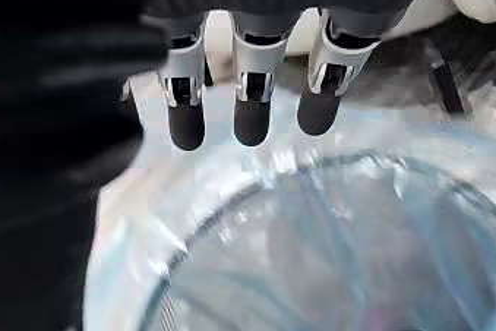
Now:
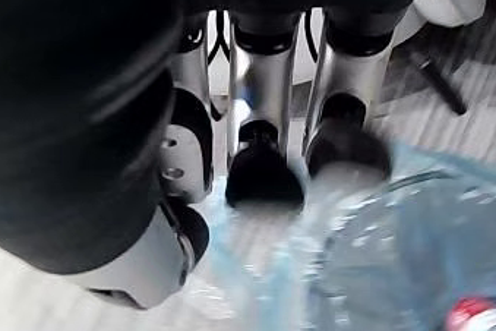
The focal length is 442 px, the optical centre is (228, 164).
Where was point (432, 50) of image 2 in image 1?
[455, 64]
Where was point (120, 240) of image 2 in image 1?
on the gripper
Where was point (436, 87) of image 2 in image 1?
[442, 102]
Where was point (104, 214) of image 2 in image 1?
on the gripper
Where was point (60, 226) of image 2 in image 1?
on the gripper
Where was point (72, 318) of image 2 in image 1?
out of view
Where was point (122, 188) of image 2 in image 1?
on the gripper
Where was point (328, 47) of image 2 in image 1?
on the gripper
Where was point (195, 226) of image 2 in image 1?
on the gripper
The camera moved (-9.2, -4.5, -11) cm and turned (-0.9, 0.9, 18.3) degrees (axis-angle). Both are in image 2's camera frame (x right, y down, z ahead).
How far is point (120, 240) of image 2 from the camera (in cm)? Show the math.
Match in image 1: it moves with the camera, so can't triangulate
Estimated depth ≈ 8.0 cm
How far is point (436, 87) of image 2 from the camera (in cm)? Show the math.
Match in image 1: (442, 102)
Lens distortion: small
Without the rotation = (442, 102) rotated by (0.9, -0.9, -18.3) degrees = (403, 33)
Parallax in y = 33 - 87 = -54 px
Pixels from centre = 33 - 164 = -131 px
Depth = (focal length · move down - pixels from centre · move ahead) / parallax = (442 · (-4.5) - (-131) · (-11)) / (-54) = (-1989 - 1441) / (-54) = -3430 / (-54) = 63.5 cm
